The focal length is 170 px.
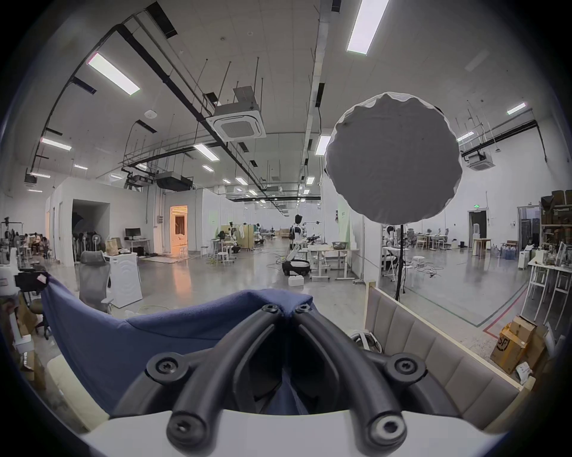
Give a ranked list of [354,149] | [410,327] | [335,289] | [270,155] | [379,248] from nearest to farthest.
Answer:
[410,327]
[354,149]
[379,248]
[335,289]
[270,155]

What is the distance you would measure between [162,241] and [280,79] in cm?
779.9

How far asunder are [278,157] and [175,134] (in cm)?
483.1

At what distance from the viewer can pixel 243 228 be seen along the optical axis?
7.237 metres

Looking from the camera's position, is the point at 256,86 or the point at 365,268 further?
the point at 256,86

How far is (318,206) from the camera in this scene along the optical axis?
23.385 feet

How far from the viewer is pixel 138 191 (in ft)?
18.562

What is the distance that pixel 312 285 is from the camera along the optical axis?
11.511 feet

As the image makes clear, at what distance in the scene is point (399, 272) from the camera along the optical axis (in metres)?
1.187

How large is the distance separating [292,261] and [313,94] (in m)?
4.082

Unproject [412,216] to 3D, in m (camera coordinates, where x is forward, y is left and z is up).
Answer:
(0.860, -0.782, 0.079)

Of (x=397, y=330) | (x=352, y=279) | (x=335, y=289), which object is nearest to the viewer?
(x=397, y=330)

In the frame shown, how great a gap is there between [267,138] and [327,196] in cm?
348.1

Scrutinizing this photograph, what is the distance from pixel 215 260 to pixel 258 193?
3715mm

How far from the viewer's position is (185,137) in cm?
526.9

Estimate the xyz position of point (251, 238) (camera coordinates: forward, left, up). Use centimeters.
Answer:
(720.9, 148.5, -41.6)

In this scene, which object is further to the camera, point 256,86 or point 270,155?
point 270,155

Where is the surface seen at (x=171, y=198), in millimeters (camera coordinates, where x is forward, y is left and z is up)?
(6698, 5366, 1406)

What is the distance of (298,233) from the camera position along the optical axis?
4205mm

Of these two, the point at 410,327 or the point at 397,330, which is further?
the point at 397,330

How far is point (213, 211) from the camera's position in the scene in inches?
287.81

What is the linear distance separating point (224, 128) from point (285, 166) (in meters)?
5.641

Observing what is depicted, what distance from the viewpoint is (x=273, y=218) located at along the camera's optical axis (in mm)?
7510
